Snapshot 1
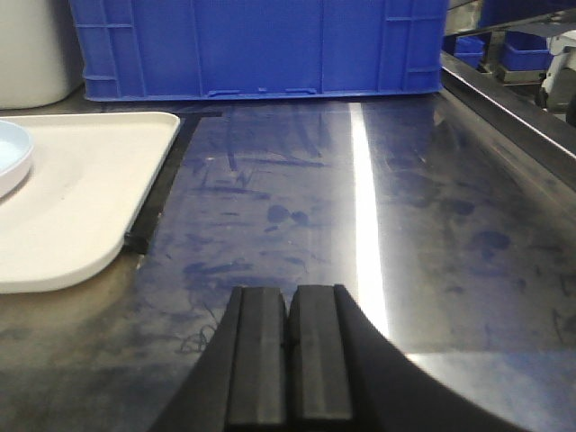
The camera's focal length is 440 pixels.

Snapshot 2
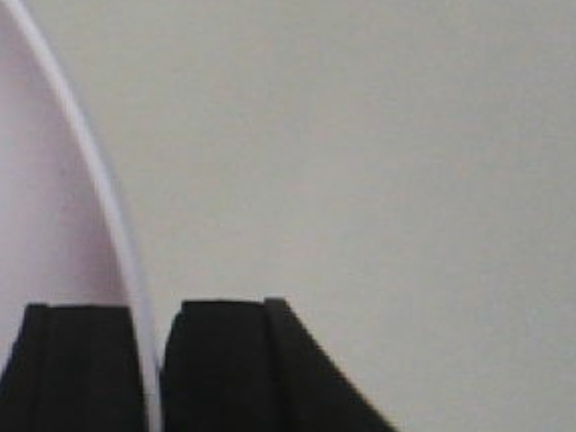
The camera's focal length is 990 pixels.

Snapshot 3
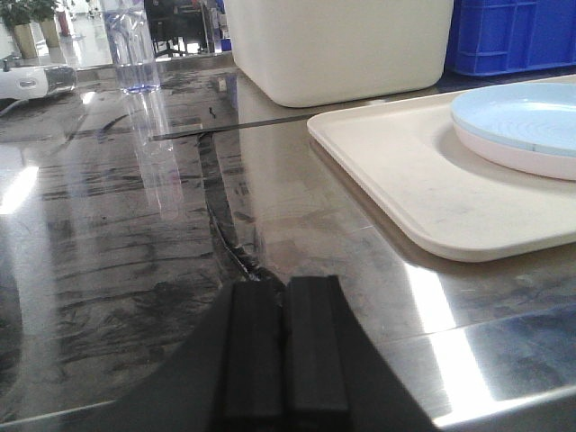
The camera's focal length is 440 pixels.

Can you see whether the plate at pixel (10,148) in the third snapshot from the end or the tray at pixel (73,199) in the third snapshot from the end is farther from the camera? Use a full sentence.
Of the plate at pixel (10,148) in the third snapshot from the end and the tray at pixel (73,199) in the third snapshot from the end, the more remote from the camera is the plate.
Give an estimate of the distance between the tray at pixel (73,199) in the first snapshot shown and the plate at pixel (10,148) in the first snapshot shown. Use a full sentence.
The plate at pixel (10,148) in the first snapshot shown lies at a distance from the tray at pixel (73,199) in the first snapshot shown of about 4.5 inches.
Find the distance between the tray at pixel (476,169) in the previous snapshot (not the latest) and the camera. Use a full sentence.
The depth at the tray at pixel (476,169) in the previous snapshot (not the latest) is 12.9 inches.
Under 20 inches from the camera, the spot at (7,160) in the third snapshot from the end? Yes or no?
Yes
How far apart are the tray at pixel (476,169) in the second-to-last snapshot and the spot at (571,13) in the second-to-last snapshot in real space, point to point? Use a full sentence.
The spot at (571,13) in the second-to-last snapshot lies at a distance from the tray at pixel (476,169) in the second-to-last snapshot of about 2.9 inches.
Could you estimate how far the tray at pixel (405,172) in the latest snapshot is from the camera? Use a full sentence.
The distance between the lens and the tray at pixel (405,172) in the latest snapshot is 13.2 inches.
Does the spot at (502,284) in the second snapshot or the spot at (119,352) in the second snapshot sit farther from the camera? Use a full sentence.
In terms of distance to the camera, between the spot at (502,284) in the second snapshot and the spot at (119,352) in the second snapshot the larger belongs to the spot at (502,284) in the second snapshot.
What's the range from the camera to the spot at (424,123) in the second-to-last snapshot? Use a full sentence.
Seen from the camera, the spot at (424,123) in the second-to-last snapshot lies at a depth of 13.3 inches.
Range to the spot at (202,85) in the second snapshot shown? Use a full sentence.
The distance from the camera to the spot at (202,85) in the second snapshot shown is 14.1 inches.
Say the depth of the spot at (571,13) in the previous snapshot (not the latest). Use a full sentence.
The camera is separated from the spot at (571,13) in the previous snapshot (not the latest) by 14.0 inches.
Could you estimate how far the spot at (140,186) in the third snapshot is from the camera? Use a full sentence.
The picture puts the spot at (140,186) in the third snapshot at a depth of 14.1 inches.
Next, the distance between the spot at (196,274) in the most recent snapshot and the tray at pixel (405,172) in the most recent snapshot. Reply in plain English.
Straight-line distance, the spot at (196,274) in the most recent snapshot to the tray at pixel (405,172) in the most recent snapshot: 7.0 inches.
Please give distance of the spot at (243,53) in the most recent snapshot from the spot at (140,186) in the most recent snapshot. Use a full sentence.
The direct distance between the spot at (243,53) in the most recent snapshot and the spot at (140,186) in the most recent snapshot works out to 13.5 inches.
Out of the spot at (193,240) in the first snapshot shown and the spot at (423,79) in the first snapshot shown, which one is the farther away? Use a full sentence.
In terms of distance to the camera, between the spot at (193,240) in the first snapshot shown and the spot at (423,79) in the first snapshot shown the larger belongs to the spot at (423,79) in the first snapshot shown.
